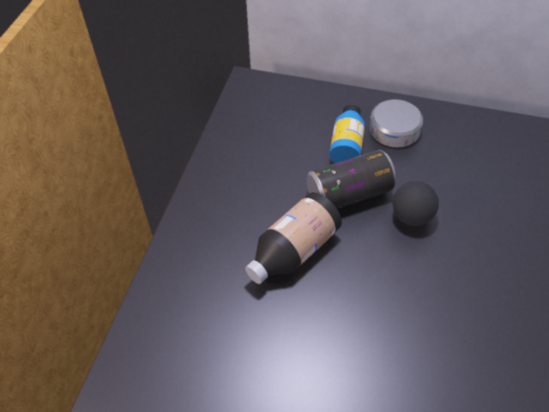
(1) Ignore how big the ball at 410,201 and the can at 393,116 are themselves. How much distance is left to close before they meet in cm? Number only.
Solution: 11
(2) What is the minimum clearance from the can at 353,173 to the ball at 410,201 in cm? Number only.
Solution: 1
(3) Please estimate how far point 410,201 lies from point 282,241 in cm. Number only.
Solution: 20
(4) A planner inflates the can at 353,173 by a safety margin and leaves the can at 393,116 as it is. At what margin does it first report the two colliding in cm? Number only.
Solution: 5
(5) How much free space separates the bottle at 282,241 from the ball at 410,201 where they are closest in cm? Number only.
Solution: 8
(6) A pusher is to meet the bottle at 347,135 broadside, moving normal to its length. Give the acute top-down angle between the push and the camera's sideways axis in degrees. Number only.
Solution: 12
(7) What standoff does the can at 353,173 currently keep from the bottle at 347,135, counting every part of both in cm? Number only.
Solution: 1
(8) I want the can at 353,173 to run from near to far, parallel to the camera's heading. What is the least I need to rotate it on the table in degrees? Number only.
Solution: 70
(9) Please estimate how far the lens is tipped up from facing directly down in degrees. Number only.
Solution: 37
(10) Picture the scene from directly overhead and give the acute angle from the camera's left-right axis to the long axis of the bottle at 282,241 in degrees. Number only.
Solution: 47
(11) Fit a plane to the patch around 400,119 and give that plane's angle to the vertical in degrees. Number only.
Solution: 90
